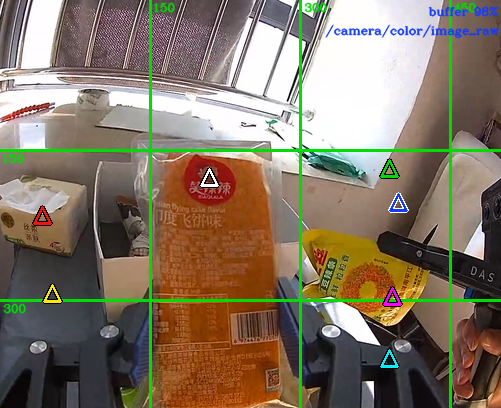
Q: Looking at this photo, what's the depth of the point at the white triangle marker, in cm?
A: 11.8 cm.
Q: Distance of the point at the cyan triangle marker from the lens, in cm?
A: 6.5 cm.
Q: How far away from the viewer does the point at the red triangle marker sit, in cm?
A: 25.6 cm.
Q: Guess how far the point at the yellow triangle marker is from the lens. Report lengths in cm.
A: 24.2 cm.
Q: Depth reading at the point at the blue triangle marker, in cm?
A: 86.6 cm.
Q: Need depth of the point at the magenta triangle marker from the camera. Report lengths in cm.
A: 18.2 cm.
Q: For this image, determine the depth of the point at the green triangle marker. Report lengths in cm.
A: 72.7 cm.
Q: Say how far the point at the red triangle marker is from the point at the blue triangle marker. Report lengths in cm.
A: 105.3 cm.
